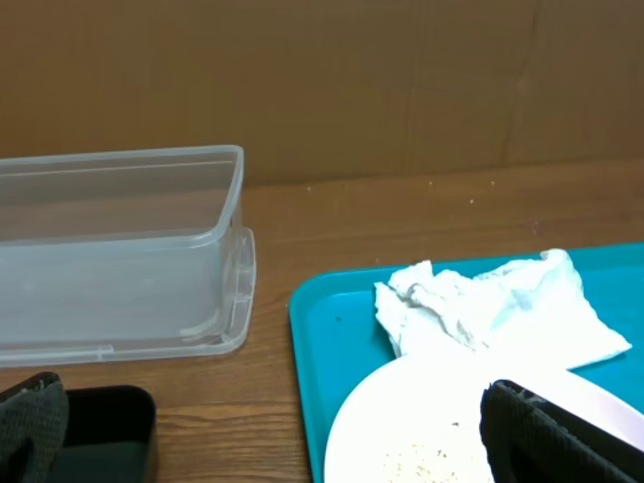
Input: Given the fingertips' 0.37 metres straight-line range, does the plate at (409, 423) lie in range? Answer in JSON.
Output: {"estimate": true}
Input: Could you check whether the napkin at (490, 315) is right or left of the gripper in this image? Answer in JSON.
Output: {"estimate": "right"}
Input: In the image, to move the plate at (409, 423) to the napkin at (490, 315), is the direction down or up? Answer in JSON.
Output: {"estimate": "up"}
